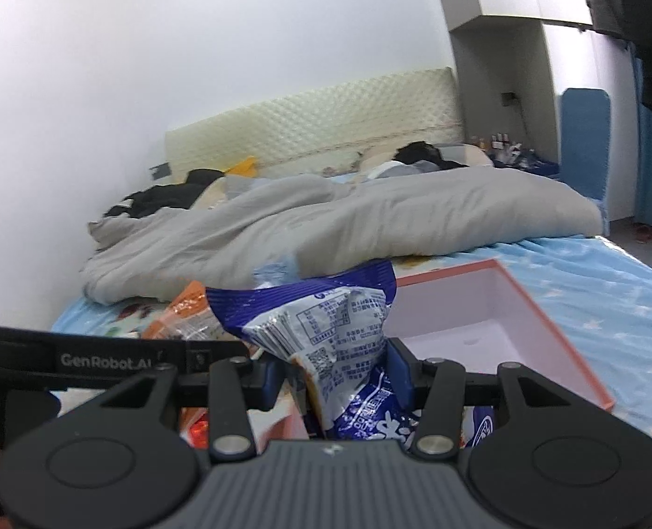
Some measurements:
**Nearer to camera: pixel column 361, row 433, or pixel column 528, row 25?**
Pixel column 361, row 433

**Compute the depth of pixel column 89, row 349 in camera coordinates. In centimetres, please.**
9.1 cm

**Work out how far pixel column 341, row 389 is from the camera's viewpoint. In centimetres, please.**
11.9 cm

**For this image, determine the depth of pixel column 511, row 313. In centimetres, please.**
45.8 cm

**Pixel column 176, row 333 is how far from the camera (centimetres)?**
18.6 cm

**I'd like the distance from the camera to pixel column 317, row 422. In centimetres, please.**
11.3 cm

